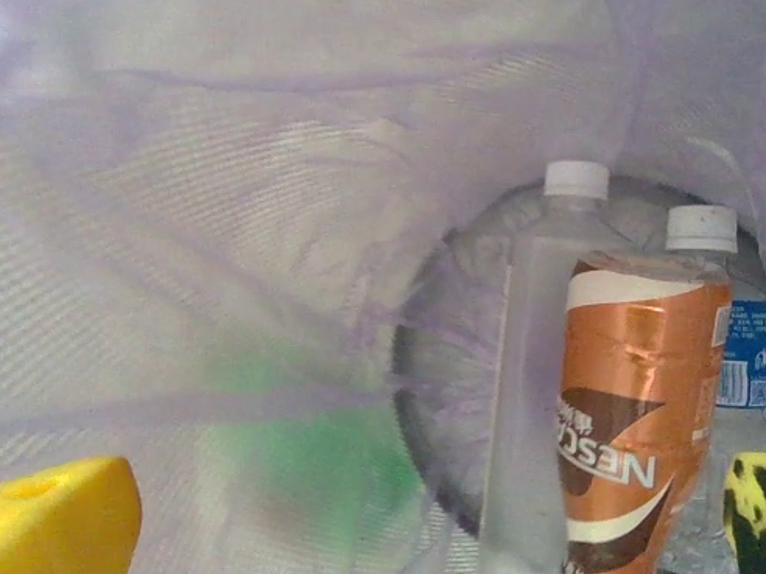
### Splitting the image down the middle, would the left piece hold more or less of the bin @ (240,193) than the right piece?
more

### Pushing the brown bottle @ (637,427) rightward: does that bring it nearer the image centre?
no

